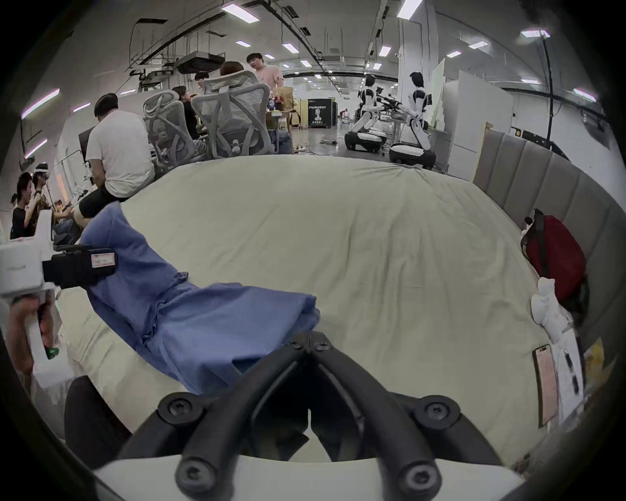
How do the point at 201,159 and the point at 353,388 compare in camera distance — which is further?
the point at 201,159

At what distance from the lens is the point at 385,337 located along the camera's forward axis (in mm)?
214

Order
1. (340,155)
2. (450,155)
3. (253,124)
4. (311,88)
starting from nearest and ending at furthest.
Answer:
(253,124), (450,155), (340,155), (311,88)

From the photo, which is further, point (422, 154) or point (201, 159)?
point (422, 154)

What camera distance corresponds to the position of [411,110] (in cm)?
178.7

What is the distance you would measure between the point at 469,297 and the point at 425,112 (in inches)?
118.64

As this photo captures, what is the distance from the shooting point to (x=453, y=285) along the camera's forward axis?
269mm

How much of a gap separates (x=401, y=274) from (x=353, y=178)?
1.496 feet

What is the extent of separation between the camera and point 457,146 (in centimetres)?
189.4

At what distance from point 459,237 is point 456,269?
0.134 metres

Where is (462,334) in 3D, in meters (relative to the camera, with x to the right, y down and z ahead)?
(0.223, 0.125, 0.199)

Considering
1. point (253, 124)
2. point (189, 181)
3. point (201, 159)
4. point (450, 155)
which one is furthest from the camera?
point (450, 155)

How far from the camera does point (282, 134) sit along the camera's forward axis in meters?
1.468

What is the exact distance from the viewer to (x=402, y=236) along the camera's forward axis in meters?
0.372

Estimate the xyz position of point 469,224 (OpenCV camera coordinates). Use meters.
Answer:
(0.460, -0.076, 0.415)

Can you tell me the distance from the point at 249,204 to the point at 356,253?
32.8cm

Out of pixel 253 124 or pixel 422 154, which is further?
pixel 422 154

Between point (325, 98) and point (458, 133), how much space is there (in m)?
5.494

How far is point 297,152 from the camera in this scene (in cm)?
299.6

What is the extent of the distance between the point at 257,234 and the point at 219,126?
1.112 meters

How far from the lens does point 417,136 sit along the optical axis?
6.867 ft

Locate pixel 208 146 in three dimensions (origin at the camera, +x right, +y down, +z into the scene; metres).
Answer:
(-0.817, -0.815, 1.154)

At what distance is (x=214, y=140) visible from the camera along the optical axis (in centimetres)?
106.4
